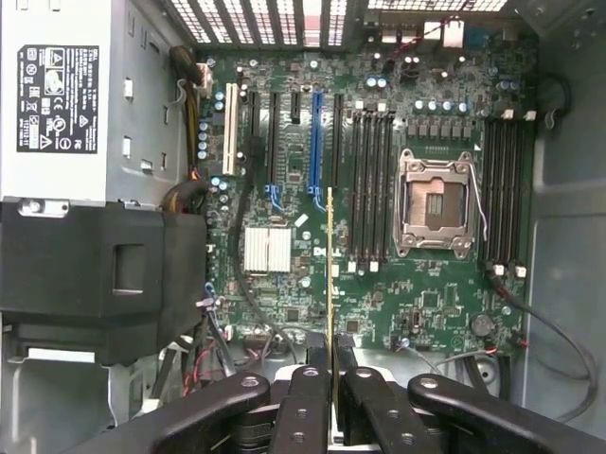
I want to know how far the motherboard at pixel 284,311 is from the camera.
36.7 cm
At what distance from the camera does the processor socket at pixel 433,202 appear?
35.6 cm
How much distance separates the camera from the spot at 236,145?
36.0 cm
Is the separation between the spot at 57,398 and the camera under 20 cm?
no
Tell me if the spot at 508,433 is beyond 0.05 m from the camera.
yes
